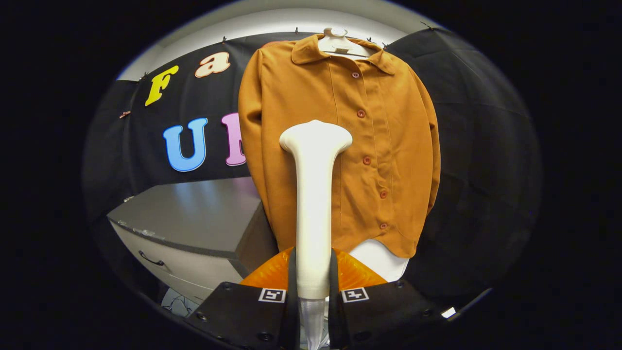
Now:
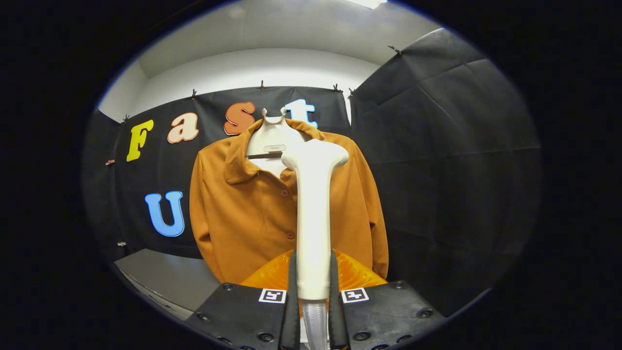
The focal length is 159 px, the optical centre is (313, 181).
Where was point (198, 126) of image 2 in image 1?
[229, 61]
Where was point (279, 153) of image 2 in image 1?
[345, 52]
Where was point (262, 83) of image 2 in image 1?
[297, 29]
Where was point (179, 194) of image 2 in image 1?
[204, 121]
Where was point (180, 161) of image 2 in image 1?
[208, 90]
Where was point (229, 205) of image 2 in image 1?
[296, 83]
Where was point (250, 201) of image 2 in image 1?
[320, 81]
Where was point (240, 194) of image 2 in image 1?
[310, 75]
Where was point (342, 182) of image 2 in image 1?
[405, 83]
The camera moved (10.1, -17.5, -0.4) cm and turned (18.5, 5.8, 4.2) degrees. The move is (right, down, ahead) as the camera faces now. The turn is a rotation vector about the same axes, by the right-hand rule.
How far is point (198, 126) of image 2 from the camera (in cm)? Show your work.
Match in image 1: (229, 61)
Lens distortion: too large to triangulate
Depth: about 73.3 cm
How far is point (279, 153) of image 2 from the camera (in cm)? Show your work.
Match in image 1: (345, 52)
Lens distortion: too large to triangulate
Depth: about 34.2 cm
